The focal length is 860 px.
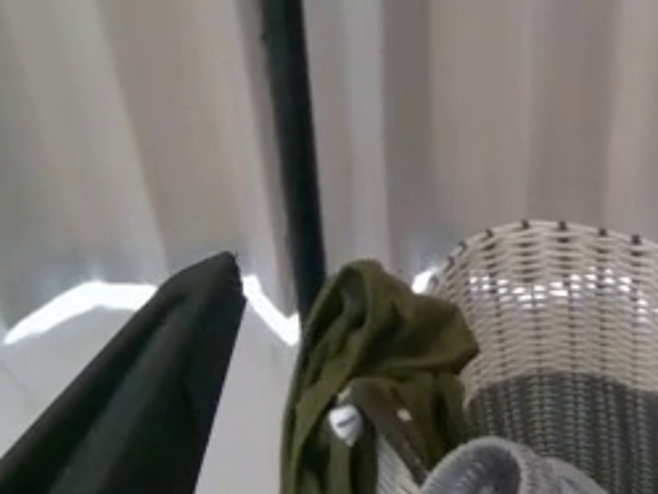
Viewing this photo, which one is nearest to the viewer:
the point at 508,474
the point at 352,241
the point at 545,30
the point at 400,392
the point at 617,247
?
the point at 508,474

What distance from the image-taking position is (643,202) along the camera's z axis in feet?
4.268

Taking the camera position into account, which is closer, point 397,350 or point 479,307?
point 397,350

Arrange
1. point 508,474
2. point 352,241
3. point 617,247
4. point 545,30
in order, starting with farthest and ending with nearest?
point 352,241 > point 545,30 > point 617,247 > point 508,474

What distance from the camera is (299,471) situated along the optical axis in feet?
1.739

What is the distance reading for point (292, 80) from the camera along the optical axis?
559mm

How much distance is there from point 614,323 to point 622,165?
63.1 cm

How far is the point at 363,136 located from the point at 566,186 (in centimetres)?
32.9

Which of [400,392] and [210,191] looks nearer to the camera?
[400,392]

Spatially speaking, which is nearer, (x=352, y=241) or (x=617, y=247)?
(x=617, y=247)

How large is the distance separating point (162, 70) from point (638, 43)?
0.674 meters

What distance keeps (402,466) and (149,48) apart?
0.930 meters

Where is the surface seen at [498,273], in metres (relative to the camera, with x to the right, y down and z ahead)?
(0.149, 0.023, 0.734)

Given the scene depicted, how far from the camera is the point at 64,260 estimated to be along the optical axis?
1.475 meters

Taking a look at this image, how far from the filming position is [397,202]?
1.322 m

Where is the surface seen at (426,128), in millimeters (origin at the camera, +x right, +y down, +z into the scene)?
(151, -176, 1278)

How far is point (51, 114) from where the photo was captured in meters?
1.345

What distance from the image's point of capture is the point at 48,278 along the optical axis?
4.839 ft

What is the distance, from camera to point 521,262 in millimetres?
741

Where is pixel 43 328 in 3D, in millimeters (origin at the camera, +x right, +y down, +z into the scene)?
(-430, 130, 1426)

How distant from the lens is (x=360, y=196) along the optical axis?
1.334 metres

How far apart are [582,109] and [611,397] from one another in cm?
60.9

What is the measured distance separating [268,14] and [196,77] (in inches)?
30.26
